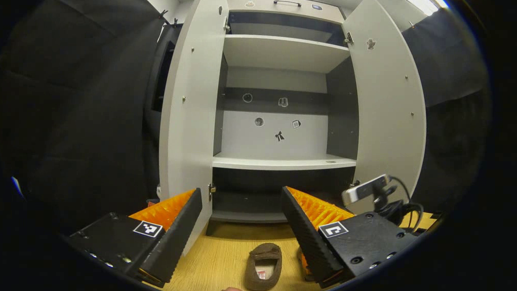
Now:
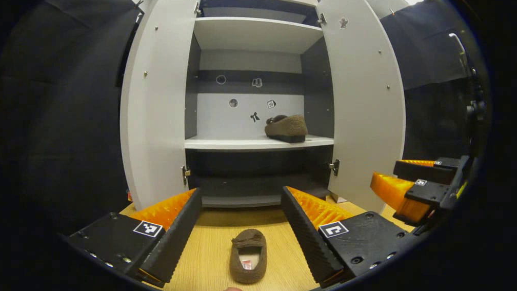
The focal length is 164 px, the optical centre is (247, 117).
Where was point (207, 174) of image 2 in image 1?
[230, 191]
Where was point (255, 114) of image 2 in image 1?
[280, 133]
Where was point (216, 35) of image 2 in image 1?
[243, 52]
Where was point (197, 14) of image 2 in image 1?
[226, 31]
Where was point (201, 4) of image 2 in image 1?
[229, 19]
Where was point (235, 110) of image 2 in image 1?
[260, 129]
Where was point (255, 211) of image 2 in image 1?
[274, 227]
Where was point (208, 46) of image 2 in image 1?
[235, 63]
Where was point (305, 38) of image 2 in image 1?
[331, 58]
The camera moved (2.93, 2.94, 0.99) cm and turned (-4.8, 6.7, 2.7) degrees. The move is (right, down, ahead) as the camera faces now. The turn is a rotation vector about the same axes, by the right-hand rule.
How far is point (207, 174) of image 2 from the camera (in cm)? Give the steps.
In image 1: (230, 191)
Lens distortion: too large to triangulate
Depth ~ 67.0 cm
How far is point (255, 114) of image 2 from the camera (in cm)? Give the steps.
In image 1: (280, 133)
Lens distortion: small
Without the rotation = (280, 133) rotated by (4.8, -6.7, -2.7) degrees = (261, 118)
Parallax in x = 261 - 255 = 6 px, too small to triangulate
Depth ~ 73.0 cm
